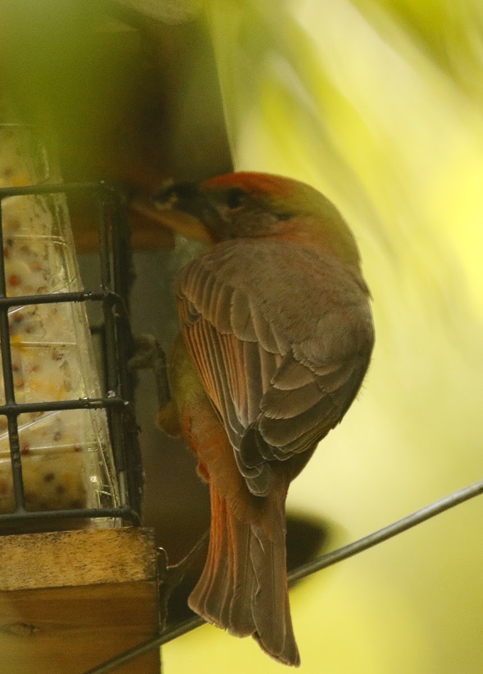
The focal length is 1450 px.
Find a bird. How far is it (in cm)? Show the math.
Location: (260, 377)
Edge pixels: (243, 636), (270, 174)
Size in the image = √((270 - 243)² + (636 - 174)²) = 463 px
True size ≈ 17.0 cm
Depth = focal length × true size / size in the image = 1450 × 17.0 / 463 = 53.2 cm
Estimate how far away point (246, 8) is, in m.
0.331
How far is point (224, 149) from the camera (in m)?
0.601
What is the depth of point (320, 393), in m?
0.513
